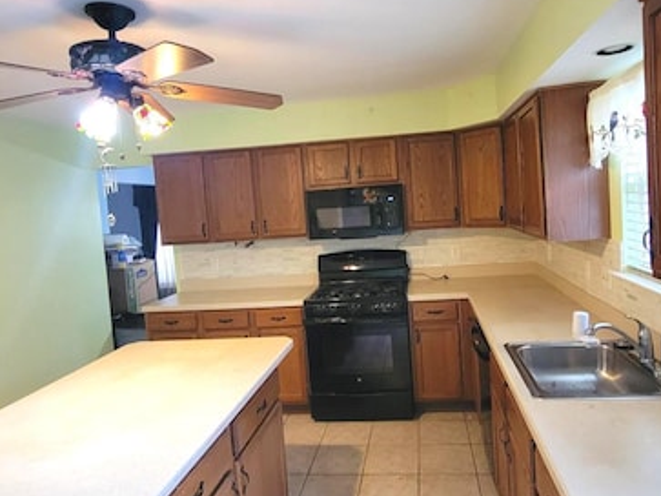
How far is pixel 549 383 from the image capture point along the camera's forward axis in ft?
6.29

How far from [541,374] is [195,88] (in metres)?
1.85

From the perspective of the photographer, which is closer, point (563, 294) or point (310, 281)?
point (563, 294)

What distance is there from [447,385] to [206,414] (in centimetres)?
228

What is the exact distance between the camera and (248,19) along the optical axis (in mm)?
2049

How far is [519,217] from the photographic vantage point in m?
2.98

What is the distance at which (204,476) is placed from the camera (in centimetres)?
159

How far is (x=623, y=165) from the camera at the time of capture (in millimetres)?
2198

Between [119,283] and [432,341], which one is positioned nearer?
[432,341]

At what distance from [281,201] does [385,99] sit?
1128 millimetres

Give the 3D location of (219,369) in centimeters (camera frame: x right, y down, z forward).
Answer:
(-45, 50, 210)

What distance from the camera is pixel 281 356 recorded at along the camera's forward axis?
2.27 m

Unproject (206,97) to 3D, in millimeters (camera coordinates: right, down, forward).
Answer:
(-511, -634, 2090)

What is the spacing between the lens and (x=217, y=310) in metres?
3.74

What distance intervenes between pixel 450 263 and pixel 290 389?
1.60 meters

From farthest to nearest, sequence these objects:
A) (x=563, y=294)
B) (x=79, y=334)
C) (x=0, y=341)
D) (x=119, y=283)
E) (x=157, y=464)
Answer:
(x=119, y=283) > (x=79, y=334) > (x=0, y=341) > (x=563, y=294) > (x=157, y=464)

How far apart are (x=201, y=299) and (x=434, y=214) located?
194 centimetres

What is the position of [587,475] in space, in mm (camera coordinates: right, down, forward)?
(612, 535, 1140)

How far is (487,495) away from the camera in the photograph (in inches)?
99.9

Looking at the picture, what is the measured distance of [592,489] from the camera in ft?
3.56

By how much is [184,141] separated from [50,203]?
4.12 feet

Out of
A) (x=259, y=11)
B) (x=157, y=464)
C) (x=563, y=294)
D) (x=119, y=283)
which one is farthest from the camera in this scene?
(x=119, y=283)

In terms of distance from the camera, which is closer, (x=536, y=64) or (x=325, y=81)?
(x=536, y=64)
